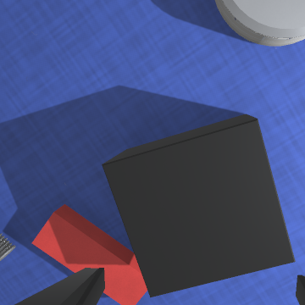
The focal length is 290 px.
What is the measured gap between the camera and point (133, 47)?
0.21m

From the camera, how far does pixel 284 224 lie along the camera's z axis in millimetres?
156

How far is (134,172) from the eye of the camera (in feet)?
0.55

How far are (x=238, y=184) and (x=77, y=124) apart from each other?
0.13m

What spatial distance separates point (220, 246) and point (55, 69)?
0.17 metres

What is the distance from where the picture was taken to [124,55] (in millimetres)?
208

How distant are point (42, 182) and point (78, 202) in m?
0.03

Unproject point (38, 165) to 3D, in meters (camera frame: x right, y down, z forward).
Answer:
(-0.084, 0.010, 0.235)

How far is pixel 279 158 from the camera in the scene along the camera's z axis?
0.20 metres

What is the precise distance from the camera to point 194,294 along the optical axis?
23.2 cm

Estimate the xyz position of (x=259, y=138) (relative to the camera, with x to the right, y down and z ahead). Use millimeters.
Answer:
(58, -8, 150)

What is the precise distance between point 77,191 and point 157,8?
14.5 centimetres

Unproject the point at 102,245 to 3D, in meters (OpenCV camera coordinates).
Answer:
(-0.036, 0.068, 0.221)

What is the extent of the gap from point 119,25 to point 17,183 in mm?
141

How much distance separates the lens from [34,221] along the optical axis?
0.804 ft

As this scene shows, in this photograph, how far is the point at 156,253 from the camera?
6.84 inches

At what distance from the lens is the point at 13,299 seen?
262 millimetres
